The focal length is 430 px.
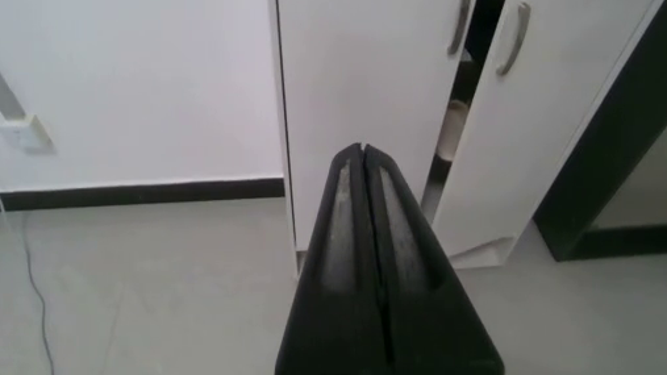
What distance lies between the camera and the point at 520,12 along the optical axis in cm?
53.2

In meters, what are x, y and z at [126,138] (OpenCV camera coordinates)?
(-0.466, -0.110, 0.964)

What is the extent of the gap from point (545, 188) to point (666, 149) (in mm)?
228

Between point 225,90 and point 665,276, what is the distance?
1146 mm

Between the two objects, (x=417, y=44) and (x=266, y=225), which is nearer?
(x=417, y=44)

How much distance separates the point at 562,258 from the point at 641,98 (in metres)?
0.44

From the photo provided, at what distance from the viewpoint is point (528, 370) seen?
92.6cm

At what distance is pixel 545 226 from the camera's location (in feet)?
3.56

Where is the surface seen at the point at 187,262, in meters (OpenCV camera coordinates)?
(-0.349, 0.178, 1.031)

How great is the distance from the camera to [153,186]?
107.7cm

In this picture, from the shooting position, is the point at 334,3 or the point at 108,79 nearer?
the point at 334,3

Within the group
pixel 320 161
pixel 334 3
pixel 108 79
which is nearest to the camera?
pixel 334 3

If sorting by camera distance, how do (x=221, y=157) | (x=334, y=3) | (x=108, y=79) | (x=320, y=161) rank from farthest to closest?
(x=221, y=157)
(x=108, y=79)
(x=320, y=161)
(x=334, y=3)

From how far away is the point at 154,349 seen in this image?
0.91 meters

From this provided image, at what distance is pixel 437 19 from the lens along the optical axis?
0.52 metres

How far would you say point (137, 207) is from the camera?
1119 millimetres

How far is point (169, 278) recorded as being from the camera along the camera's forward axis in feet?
3.30

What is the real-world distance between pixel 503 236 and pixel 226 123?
651 millimetres

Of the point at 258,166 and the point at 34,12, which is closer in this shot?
the point at 34,12

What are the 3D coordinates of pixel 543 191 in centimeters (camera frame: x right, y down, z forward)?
(39.8, 0.7, 82.2)

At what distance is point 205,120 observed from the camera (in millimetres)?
947

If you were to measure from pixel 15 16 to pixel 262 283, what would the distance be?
2.320ft

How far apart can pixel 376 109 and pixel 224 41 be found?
366 millimetres
